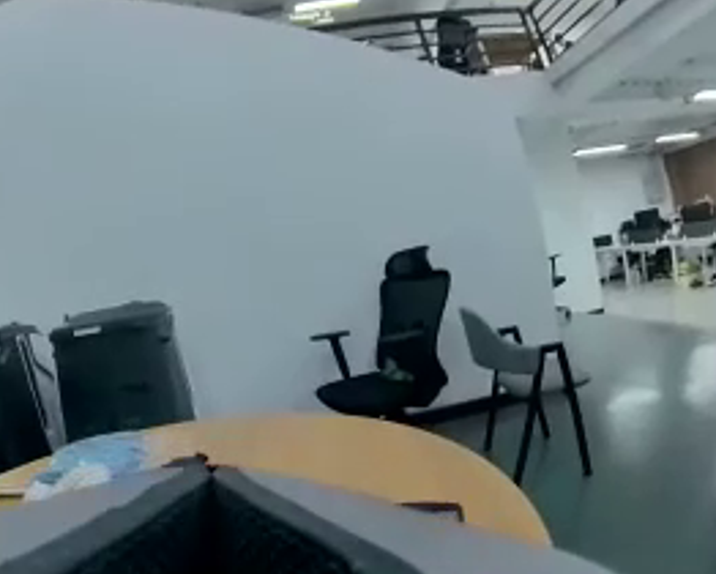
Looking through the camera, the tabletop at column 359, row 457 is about 2.4 feet away.
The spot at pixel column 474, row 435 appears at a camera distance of 7.9 feet.
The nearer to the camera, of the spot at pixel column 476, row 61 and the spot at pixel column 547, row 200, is the spot at pixel column 476, row 61.
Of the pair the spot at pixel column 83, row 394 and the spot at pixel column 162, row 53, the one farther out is the spot at pixel column 162, row 53.
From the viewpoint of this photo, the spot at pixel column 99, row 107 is 6.7 feet away.
